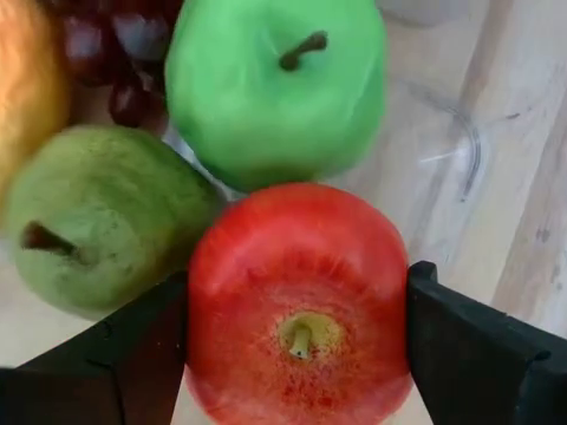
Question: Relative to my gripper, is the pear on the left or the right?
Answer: left

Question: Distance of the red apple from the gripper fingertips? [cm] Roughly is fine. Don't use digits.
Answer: two centimetres

